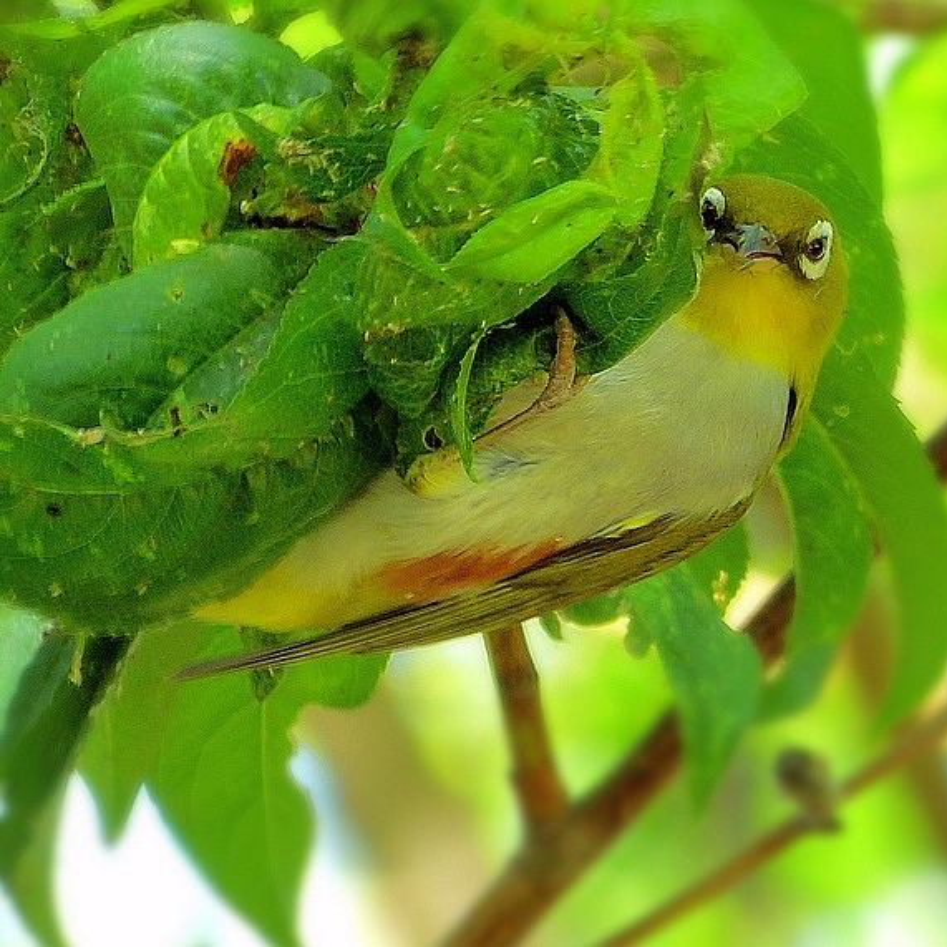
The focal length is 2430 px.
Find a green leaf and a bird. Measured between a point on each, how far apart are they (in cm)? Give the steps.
Green leaf: pixel (864, 453), depth ≈ 34.7 cm
Bird: pixel (577, 458), depth ≈ 32.3 cm
Gap in the image plane ≈ 4.0 cm
Depth gap = 34.7 - 32.3 = 2.4 cm
Distance = √(gap in the image plane² + depth gap²) = √(4.0² + 2.4²) = 4.7 cm
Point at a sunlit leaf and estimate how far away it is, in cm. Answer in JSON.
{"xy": [178, 95], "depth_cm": 27.5}
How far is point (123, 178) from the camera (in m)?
0.274
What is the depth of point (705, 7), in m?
0.261
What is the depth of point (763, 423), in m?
0.343
